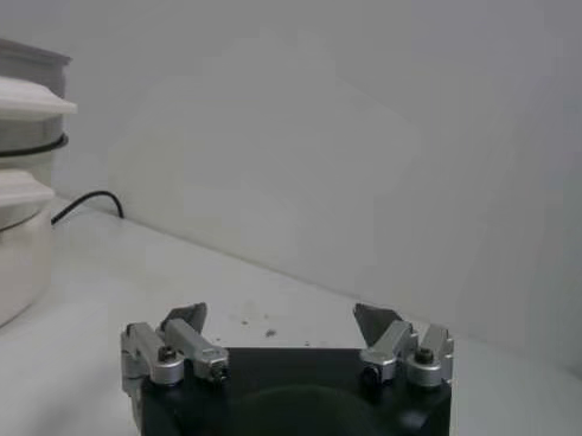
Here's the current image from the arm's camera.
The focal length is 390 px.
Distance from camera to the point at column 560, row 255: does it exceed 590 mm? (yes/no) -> no
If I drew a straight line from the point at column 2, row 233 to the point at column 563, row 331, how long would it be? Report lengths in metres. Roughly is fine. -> 0.57 m
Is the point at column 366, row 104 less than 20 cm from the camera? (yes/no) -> no
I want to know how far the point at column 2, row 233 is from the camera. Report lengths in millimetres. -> 271 mm
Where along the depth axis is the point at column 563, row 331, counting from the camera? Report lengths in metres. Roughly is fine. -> 0.46 m
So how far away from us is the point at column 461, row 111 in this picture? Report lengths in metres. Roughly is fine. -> 0.45 m
